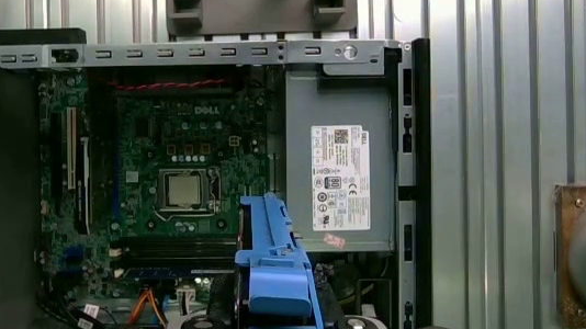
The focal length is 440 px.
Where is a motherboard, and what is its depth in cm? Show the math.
Pixel: (150, 161)
Edges: (41, 184), (270, 181)
Span in pixels = sqrt((270 - 41)^2 + (184 - 181)^2) = 229 px
Actual span: about 24.6 cm
Distance = focal length * actual span / span in pixels = 440 * 24.6 / 229 = 47.3 cm
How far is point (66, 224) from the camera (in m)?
0.462
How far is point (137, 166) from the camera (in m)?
0.462
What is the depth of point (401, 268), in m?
0.310
